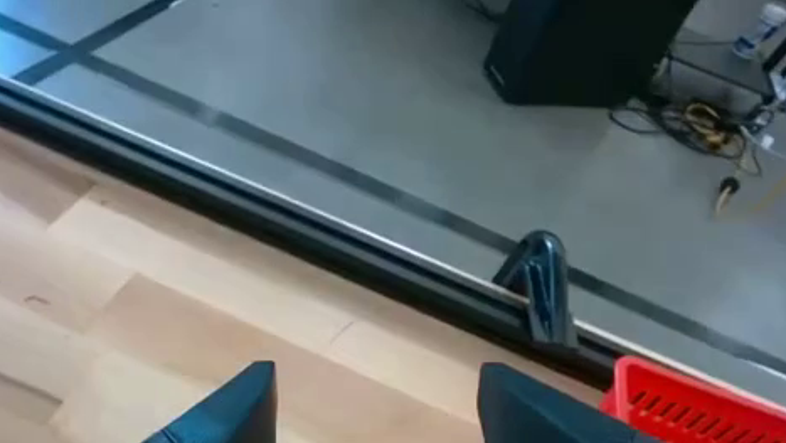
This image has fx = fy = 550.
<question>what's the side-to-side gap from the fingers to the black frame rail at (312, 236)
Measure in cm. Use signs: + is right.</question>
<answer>-2.7</answer>
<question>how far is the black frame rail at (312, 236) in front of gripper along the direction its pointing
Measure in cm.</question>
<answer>20.1</answer>
